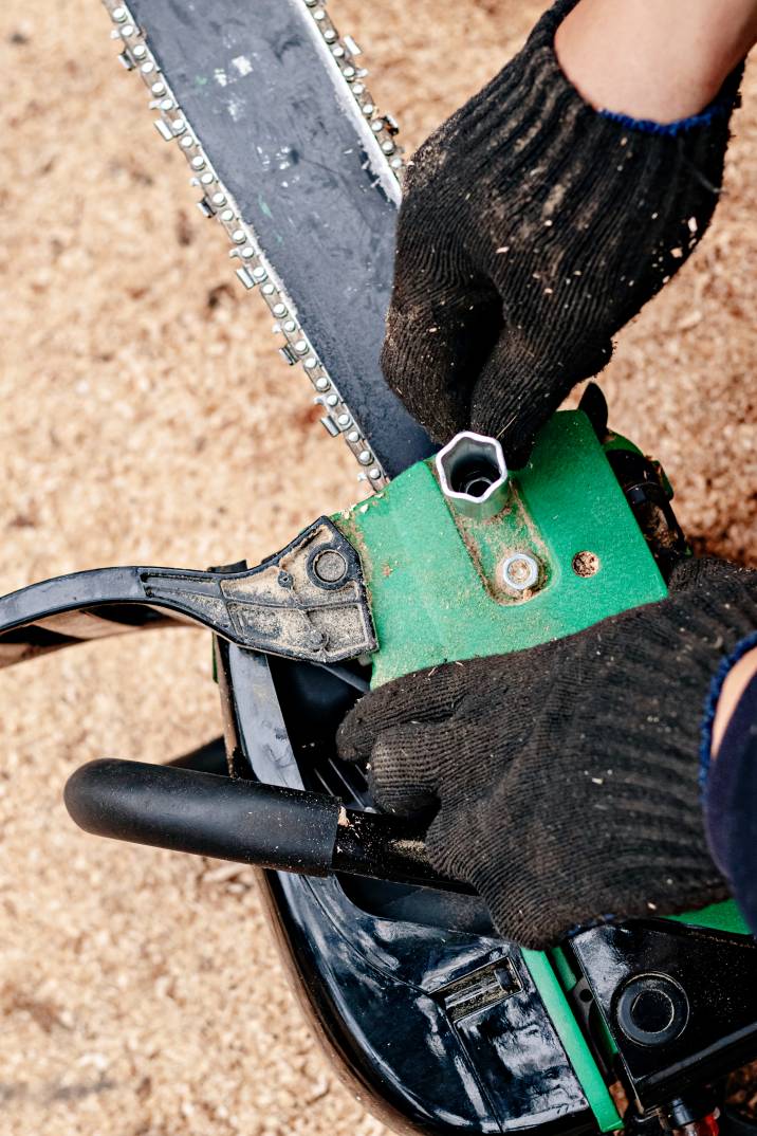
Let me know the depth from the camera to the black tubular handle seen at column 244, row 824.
Approximately 524 mm.
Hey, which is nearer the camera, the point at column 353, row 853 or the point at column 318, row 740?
The point at column 353, row 853 is nearer the lens.
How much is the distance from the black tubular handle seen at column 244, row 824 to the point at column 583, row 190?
Approximately 239 mm.
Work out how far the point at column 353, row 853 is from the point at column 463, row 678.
I get 74 mm.
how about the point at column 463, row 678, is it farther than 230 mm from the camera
yes
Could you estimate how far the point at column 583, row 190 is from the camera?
Roughly 522 mm.
